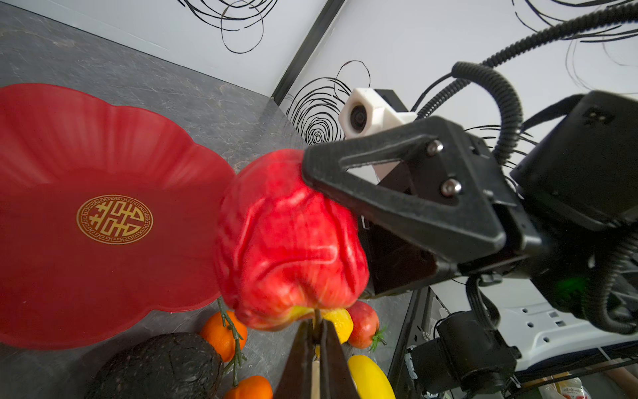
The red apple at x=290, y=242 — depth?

80 mm

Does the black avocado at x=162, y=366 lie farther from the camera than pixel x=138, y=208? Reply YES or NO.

NO

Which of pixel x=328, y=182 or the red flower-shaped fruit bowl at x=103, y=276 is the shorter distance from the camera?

pixel x=328, y=182

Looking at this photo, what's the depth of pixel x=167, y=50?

503 mm

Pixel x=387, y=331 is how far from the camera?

407 mm

